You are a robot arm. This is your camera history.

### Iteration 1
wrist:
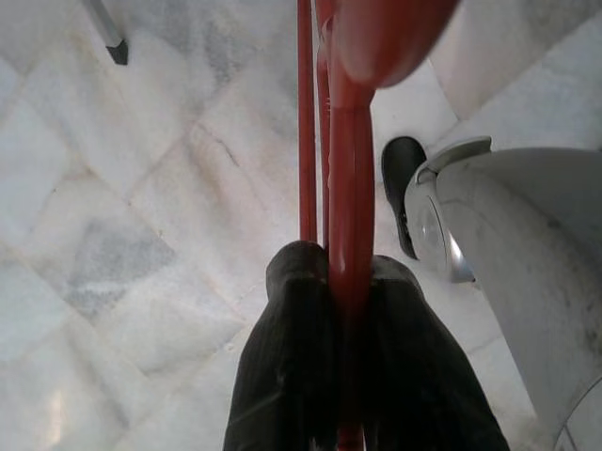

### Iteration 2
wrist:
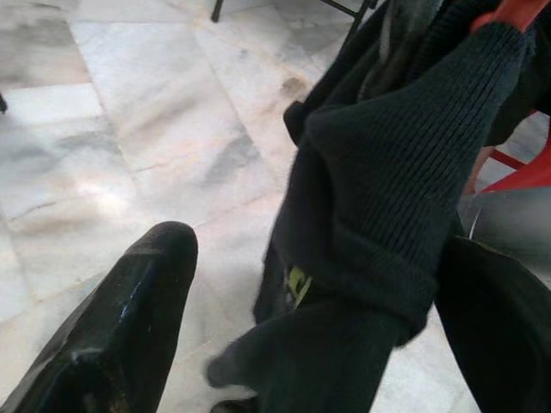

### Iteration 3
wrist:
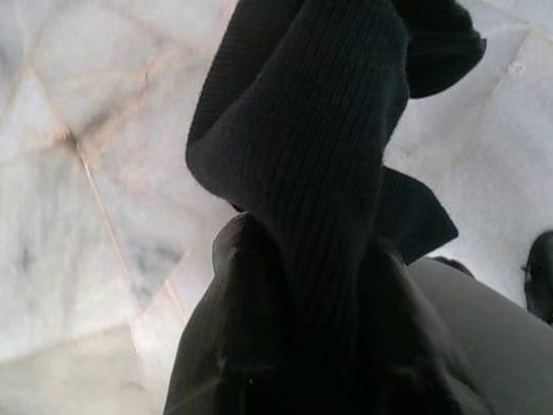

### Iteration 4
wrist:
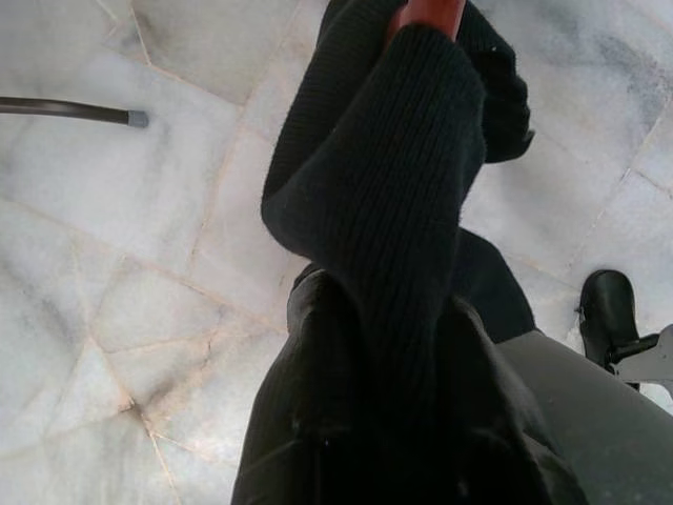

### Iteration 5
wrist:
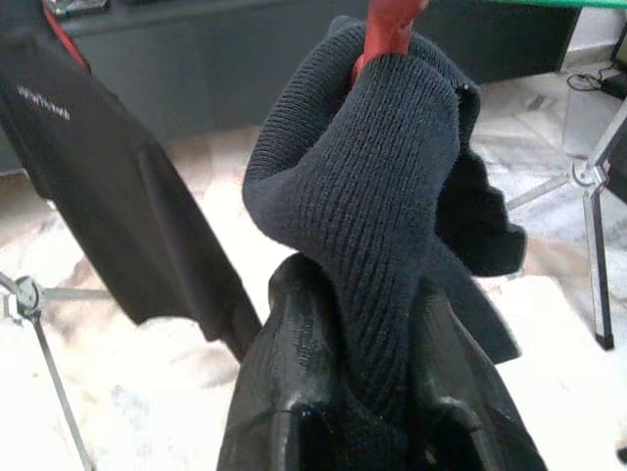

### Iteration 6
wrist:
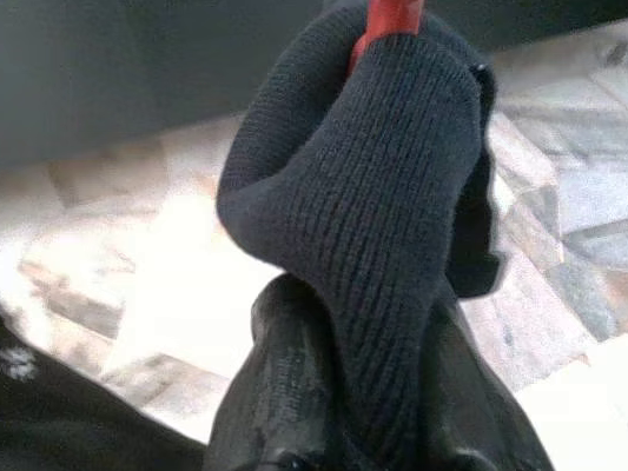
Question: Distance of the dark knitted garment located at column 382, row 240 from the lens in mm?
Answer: 61 mm

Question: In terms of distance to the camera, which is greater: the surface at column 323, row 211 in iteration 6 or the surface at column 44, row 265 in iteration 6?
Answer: the surface at column 44, row 265 in iteration 6

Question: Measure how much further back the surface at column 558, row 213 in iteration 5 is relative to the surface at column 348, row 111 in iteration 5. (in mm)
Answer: 1098 mm

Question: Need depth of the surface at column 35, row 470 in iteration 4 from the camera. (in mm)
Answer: 729 mm

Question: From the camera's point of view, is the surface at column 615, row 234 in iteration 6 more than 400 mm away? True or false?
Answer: true

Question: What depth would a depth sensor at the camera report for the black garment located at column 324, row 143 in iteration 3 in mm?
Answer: 65 mm

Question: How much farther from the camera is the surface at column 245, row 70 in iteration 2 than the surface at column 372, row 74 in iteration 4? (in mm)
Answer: 964 mm

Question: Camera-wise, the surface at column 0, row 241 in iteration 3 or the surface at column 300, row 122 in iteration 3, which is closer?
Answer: the surface at column 300, row 122 in iteration 3

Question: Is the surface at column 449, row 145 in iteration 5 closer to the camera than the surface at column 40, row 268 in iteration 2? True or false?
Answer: true

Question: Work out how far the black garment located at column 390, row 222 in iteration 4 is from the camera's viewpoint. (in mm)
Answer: 64 mm

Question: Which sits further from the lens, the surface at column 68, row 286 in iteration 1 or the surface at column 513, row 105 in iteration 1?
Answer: the surface at column 68, row 286 in iteration 1

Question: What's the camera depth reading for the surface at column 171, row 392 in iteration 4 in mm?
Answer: 698 mm

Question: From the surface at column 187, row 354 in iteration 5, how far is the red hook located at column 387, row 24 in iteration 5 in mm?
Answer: 970 mm

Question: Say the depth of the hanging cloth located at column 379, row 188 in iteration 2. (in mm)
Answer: 75 mm

